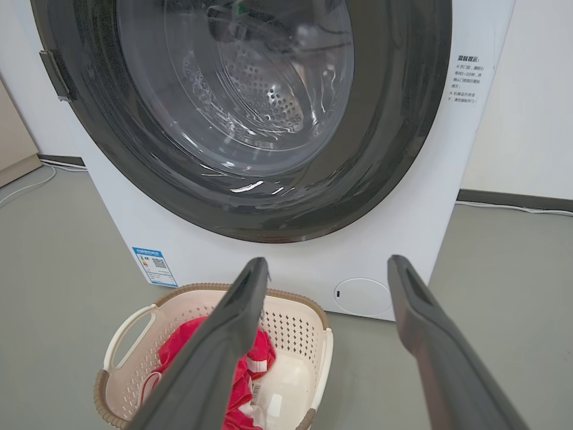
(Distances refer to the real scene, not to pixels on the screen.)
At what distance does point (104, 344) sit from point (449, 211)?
697 mm

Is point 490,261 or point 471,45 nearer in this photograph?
point 471,45

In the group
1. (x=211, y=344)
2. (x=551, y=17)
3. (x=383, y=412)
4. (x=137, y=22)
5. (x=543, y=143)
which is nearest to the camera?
(x=211, y=344)

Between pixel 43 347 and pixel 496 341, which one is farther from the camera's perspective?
pixel 43 347

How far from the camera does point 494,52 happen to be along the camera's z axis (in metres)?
0.274

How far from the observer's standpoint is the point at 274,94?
412 mm

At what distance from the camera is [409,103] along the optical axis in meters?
0.299

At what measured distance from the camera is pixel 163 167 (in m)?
0.466

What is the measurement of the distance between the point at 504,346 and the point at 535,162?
54.7 cm

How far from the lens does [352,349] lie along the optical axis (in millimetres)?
554

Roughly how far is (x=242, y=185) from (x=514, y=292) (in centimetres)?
63.8

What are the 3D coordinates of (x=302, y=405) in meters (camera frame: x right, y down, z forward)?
(0.028, 0.313, 0.482)

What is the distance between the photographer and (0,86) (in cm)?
116.5

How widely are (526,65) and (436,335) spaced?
0.862 metres

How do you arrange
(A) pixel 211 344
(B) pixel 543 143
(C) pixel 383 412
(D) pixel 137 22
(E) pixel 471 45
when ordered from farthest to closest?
(B) pixel 543 143 → (C) pixel 383 412 → (D) pixel 137 22 → (E) pixel 471 45 → (A) pixel 211 344

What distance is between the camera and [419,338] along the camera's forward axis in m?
0.074

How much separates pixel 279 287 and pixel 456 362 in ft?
1.788

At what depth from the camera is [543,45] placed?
588mm

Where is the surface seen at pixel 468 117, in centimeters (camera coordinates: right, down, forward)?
(21.0, -11.2, 31.4)

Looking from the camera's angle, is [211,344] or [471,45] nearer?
[211,344]

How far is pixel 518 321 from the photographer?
551 mm

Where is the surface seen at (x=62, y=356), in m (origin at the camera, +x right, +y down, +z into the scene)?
(-0.441, 0.281, 0.623)

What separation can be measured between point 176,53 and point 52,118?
110.6 centimetres
